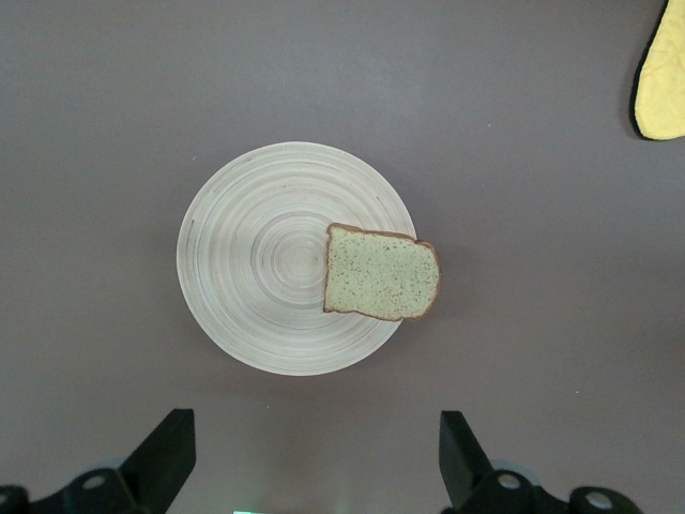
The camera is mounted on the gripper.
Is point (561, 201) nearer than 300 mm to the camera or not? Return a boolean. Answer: False
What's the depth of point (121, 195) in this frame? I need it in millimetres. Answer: 520 mm
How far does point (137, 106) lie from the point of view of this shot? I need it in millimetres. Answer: 495 mm
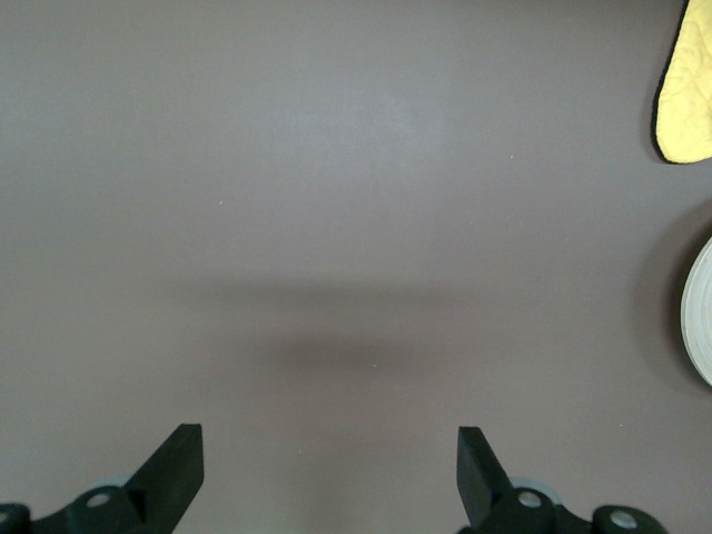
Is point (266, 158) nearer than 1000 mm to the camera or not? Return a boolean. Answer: True
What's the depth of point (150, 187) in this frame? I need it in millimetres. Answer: 536 mm
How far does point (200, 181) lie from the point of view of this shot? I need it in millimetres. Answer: 536 mm
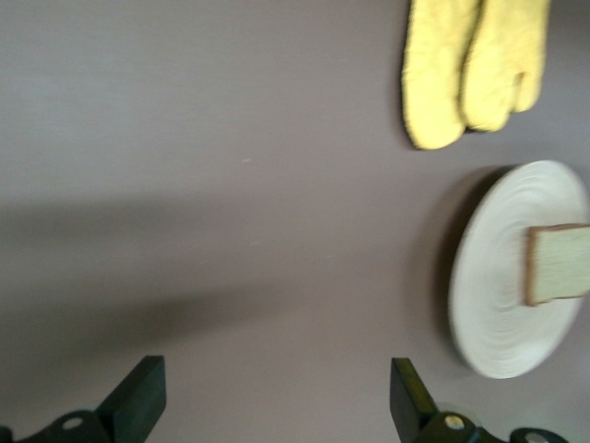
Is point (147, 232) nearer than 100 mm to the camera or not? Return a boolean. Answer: False
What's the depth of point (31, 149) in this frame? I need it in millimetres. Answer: 261 mm
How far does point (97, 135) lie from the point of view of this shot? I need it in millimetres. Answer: 278 mm
